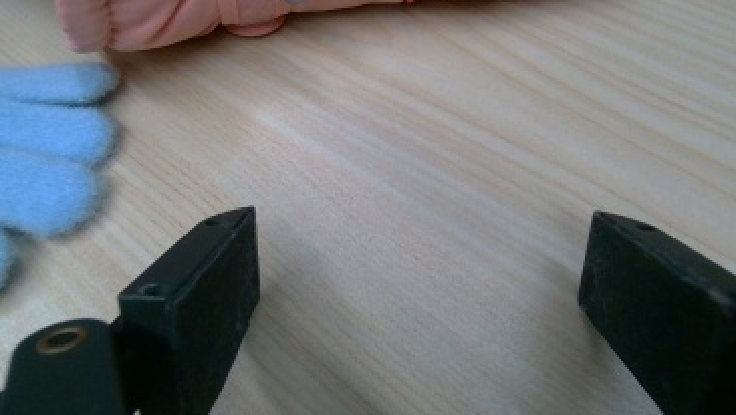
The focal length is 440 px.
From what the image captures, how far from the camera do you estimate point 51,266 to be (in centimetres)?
11.1

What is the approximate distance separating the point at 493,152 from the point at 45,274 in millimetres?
122

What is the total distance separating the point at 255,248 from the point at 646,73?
0.134m

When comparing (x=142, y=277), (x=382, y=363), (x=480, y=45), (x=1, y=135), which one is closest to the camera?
(x=142, y=277)

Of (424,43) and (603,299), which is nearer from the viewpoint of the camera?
(603,299)

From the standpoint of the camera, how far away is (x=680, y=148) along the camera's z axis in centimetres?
12.5

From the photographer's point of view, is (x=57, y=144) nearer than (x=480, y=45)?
Yes

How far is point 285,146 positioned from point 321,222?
27mm

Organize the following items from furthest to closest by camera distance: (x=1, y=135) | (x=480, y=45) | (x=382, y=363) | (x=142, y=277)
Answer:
(x=480, y=45)
(x=1, y=135)
(x=382, y=363)
(x=142, y=277)

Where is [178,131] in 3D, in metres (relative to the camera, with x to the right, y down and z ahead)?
(-0.056, -0.022, 0.130)

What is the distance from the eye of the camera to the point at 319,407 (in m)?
0.095

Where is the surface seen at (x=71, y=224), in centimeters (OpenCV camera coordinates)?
(-7.5, 0.4, 11.2)

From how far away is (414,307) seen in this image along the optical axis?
0.343 feet

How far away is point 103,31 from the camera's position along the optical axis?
0.374 feet

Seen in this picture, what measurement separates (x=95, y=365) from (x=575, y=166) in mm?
119

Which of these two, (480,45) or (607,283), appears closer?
(607,283)

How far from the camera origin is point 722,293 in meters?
0.060

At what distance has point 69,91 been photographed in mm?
127

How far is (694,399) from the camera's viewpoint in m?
0.063

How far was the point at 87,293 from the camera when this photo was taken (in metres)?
0.107

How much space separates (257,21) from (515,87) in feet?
0.278

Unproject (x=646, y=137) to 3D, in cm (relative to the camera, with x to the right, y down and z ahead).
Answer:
(8.3, -2.1, 12.7)

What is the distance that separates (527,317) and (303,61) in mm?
103
